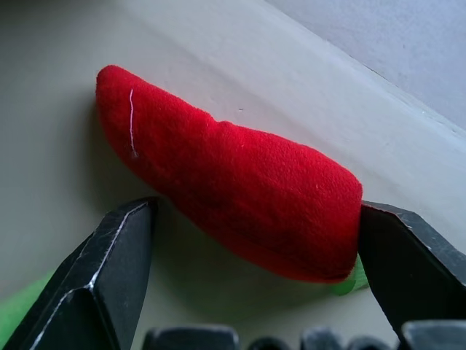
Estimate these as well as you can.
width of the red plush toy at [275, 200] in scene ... 3.4cm
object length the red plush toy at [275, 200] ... 8.3cm
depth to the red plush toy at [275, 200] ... 8.0cm
